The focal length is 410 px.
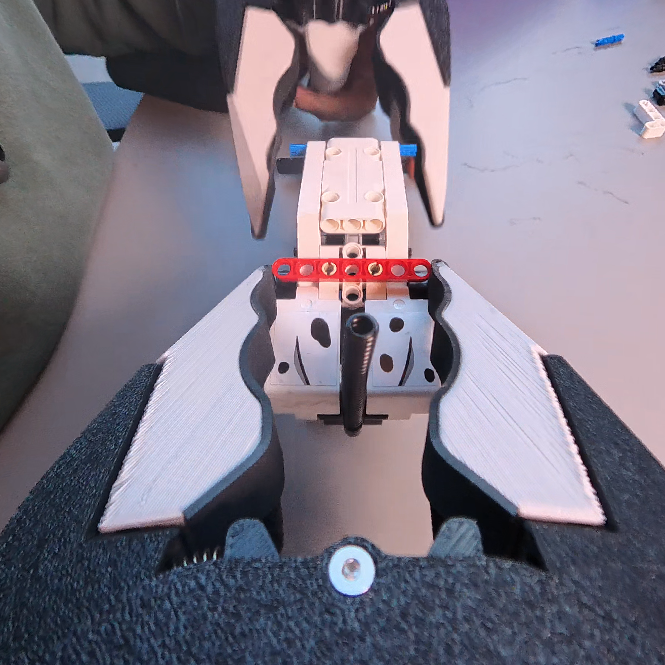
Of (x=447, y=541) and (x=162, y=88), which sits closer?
(x=447, y=541)

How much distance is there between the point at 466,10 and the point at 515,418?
44.6cm

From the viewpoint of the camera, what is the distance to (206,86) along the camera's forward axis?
12.65 inches

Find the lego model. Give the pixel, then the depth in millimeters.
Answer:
(352, 202), 149 millimeters

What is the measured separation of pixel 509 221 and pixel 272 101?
155 mm

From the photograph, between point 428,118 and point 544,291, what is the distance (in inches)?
4.41

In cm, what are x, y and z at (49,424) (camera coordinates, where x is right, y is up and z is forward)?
(-14.1, -4.5, 21.7)

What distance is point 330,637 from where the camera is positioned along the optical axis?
0.048m

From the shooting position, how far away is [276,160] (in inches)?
8.52

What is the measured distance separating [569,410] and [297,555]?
0.143m

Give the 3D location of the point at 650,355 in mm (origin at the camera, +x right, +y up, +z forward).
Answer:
(159, -11, 196)

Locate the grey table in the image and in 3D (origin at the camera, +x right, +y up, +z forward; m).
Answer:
[554,296], at (0.123, 0.020, 0.217)

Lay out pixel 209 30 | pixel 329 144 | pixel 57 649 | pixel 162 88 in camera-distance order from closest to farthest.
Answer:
pixel 57 649
pixel 329 144
pixel 209 30
pixel 162 88

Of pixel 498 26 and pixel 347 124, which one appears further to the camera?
pixel 498 26

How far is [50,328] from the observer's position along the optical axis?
235mm

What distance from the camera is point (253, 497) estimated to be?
0.239 feet

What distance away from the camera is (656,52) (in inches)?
12.10

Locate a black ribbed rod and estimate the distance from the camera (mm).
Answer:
(357, 370), 109 mm

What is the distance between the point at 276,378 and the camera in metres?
0.133

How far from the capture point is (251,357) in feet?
0.323
